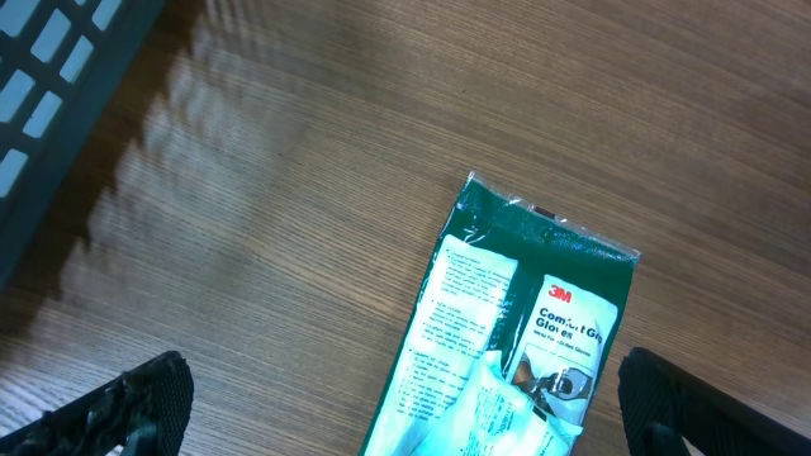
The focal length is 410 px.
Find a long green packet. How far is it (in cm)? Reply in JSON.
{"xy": [522, 297], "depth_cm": 26.8}
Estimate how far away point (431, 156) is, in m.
0.294
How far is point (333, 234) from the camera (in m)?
0.278
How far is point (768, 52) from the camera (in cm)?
33.6
